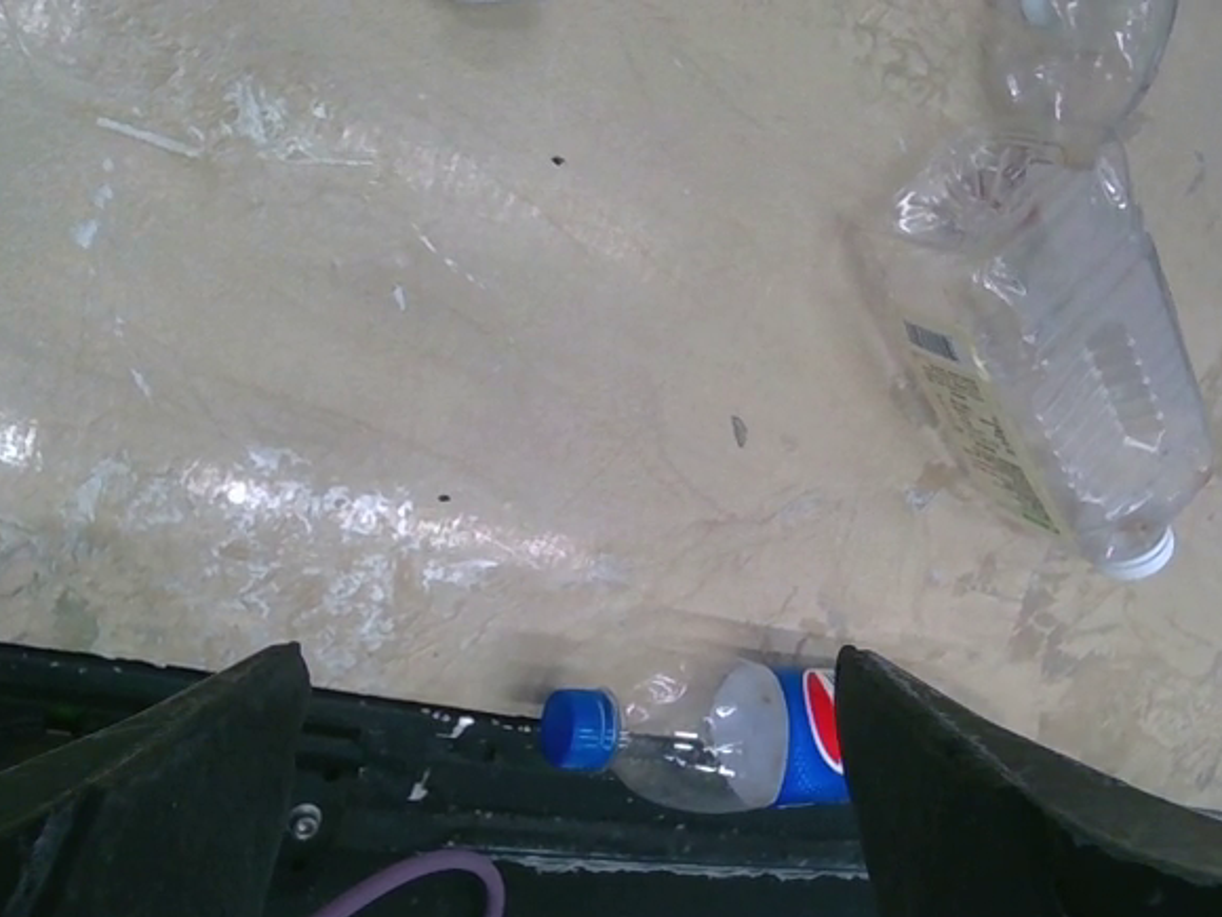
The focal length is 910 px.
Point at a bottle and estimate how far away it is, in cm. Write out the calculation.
Pixel: (719, 747)
Opposite edges: (686, 683), (698, 813)
Size in the image = sqrt((698 - 686)^2 + (813 - 683)^2) = 131 px
Real size ≈ 5.6 cm
Distance from the camera = focal length * real size / size in the image = 910 * 5.6 / 131 = 38.9 cm
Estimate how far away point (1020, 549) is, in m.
0.473
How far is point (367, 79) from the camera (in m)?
0.267
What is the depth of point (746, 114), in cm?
32.3
